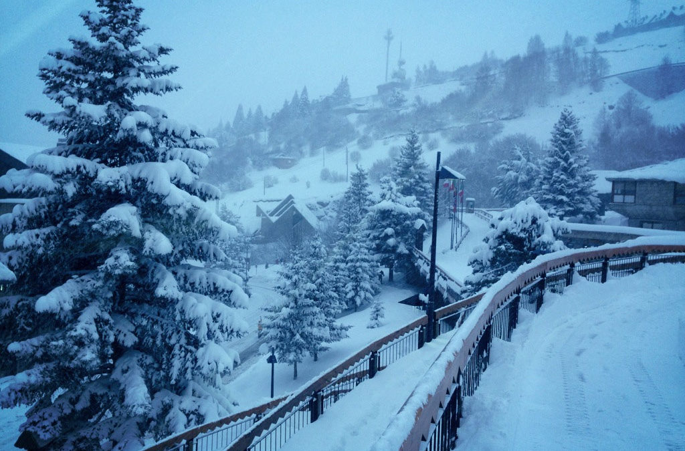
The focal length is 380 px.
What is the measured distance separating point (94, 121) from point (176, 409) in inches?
288

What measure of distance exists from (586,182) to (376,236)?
72.4 ft

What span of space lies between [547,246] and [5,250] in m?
19.9

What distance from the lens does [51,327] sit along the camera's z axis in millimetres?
8758

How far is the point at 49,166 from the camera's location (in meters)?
8.20

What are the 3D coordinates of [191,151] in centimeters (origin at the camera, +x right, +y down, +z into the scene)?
(-413, -203, 1028)

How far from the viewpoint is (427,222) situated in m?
41.8

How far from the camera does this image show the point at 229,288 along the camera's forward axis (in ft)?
33.6

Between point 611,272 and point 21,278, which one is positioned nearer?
point 21,278

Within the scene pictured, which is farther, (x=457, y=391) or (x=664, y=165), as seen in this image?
(x=664, y=165)

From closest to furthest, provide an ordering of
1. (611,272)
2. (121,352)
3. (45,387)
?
1. (45,387)
2. (121,352)
3. (611,272)

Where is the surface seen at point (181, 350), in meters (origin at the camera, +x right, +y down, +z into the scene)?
(-4.05, 3.15, 9.45)

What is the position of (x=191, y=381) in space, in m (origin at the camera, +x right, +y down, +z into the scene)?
(-4.08, 4.22, 10.16)

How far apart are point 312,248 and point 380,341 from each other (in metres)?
17.0

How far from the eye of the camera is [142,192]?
9.59 m

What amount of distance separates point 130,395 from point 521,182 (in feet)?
173

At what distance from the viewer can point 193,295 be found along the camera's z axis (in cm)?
977

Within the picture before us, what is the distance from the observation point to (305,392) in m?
8.76

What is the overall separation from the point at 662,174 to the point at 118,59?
39.0 metres

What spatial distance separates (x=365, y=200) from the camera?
4359 centimetres

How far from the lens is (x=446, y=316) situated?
1317cm

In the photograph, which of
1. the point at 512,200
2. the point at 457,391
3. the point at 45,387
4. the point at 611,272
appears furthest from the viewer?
the point at 512,200

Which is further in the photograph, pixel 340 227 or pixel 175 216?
pixel 340 227
